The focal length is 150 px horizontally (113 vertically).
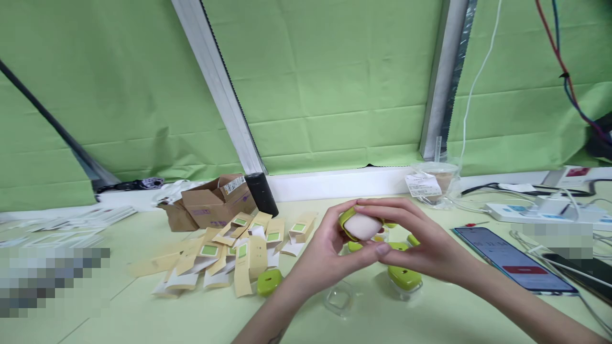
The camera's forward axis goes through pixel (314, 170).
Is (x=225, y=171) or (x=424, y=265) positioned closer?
(x=424, y=265)

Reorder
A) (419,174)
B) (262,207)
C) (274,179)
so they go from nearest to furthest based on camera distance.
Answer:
(419,174) < (262,207) < (274,179)

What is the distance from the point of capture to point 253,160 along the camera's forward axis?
0.661 meters

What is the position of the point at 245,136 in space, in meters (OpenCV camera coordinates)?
(-0.276, -0.182, 0.613)

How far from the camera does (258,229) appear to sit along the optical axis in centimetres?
41.5

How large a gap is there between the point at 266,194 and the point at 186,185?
0.335 metres

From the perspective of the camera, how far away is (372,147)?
2.168 ft

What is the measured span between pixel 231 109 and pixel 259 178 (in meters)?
0.367

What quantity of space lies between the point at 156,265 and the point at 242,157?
48.6 cm

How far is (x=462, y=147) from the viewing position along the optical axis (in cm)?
53.4

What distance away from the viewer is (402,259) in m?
0.152

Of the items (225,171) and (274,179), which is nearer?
(274,179)

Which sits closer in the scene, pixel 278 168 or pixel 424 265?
pixel 424 265

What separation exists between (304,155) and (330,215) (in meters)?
0.528

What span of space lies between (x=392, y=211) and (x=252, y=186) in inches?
17.67

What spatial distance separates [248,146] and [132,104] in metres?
0.493

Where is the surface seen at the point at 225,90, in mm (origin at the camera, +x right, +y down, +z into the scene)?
(-314, -372, 538)

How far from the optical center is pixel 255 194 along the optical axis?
0.518 meters

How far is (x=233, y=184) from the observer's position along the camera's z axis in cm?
53.2

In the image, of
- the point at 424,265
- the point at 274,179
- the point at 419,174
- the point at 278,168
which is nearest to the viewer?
the point at 424,265

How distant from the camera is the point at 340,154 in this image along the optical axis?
26.77 inches

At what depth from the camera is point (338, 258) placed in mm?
150

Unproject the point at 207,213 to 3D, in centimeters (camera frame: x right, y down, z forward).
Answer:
(-36.1, 19.6, 51.7)
